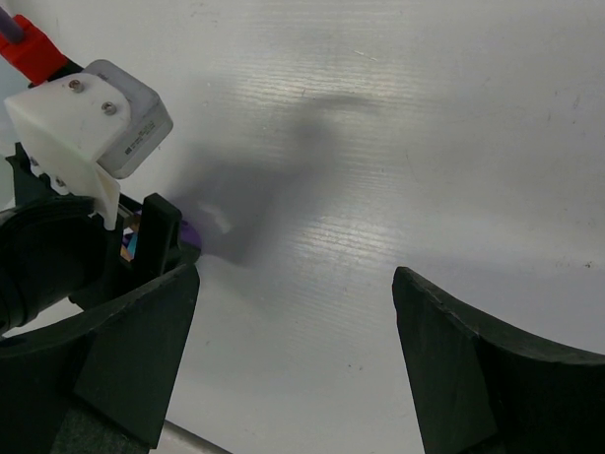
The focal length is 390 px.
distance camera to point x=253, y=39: 27.3 centimetres
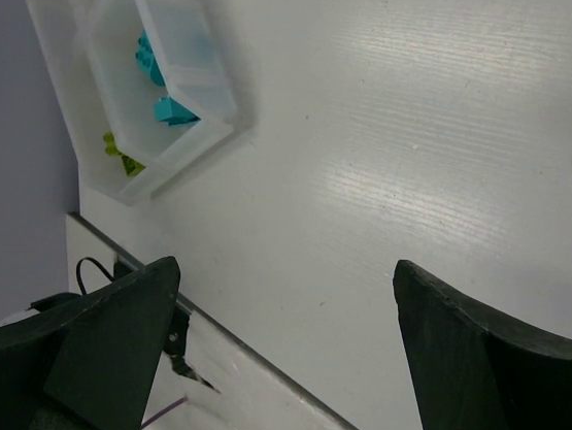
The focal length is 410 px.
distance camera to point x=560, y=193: 24.7 centimetres
